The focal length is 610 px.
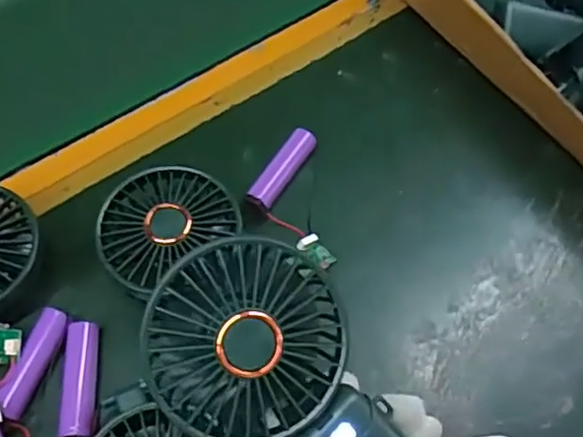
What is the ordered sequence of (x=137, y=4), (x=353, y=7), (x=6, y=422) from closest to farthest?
(x=6, y=422)
(x=353, y=7)
(x=137, y=4)

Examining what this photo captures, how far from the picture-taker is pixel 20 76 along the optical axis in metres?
0.601

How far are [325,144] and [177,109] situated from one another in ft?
0.378

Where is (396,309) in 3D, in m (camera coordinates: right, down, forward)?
(0.068, 0.059, 0.393)

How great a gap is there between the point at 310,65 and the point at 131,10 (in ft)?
0.758

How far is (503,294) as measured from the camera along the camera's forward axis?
40.1 centimetres

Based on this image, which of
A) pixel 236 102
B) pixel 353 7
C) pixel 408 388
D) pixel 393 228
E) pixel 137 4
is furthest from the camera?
pixel 137 4

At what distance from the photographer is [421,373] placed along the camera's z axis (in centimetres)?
37.3

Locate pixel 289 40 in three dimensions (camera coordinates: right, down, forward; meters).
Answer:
(-0.002, -0.143, 0.490)

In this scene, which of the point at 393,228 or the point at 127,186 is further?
the point at 393,228

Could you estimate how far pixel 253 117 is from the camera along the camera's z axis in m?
0.459

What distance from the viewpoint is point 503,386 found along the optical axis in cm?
37.1

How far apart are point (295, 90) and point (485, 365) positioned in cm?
24.2

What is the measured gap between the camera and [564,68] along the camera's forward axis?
45.4cm

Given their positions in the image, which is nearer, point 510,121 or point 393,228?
point 393,228

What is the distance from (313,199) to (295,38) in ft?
0.478

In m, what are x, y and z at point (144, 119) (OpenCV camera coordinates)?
(-0.111, -0.074, 0.456)

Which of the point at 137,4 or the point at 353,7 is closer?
the point at 353,7

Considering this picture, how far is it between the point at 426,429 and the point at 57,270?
0.825 feet

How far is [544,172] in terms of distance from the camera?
449 mm

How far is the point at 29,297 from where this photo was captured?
0.376 m

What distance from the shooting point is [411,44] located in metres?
0.499

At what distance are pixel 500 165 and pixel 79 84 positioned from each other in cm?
42.3
